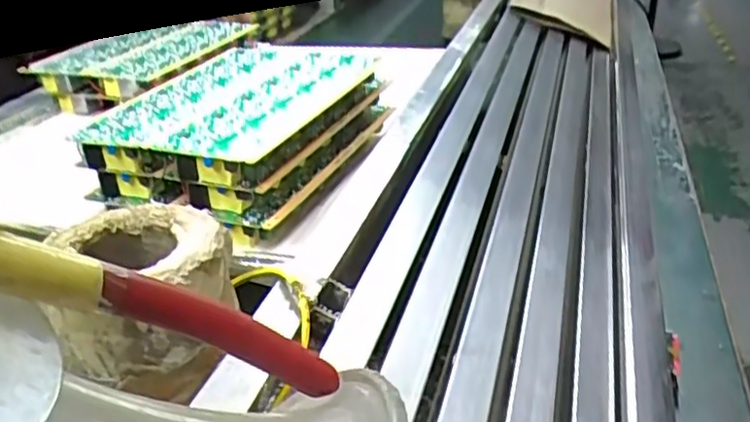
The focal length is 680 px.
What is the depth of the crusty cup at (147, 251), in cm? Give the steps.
Opposite edges: (144, 203), (144, 396)
Real size: about 10.2 cm
Apparent size = 396 - 203 = 193 px
Distance = focal length * real size / apparent size = 680 * 10.2 / 193 = 35.9 cm
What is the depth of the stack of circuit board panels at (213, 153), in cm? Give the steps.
Opposite edges: (101, 197), (377, 57)
Real size: about 25.3 cm
Apparent size = sqrt((377 - 101)^2 + (197 - 57)^2) = 309 px
Distance = focal length * real size / apparent size = 680 * 25.3 / 309 = 55.7 cm
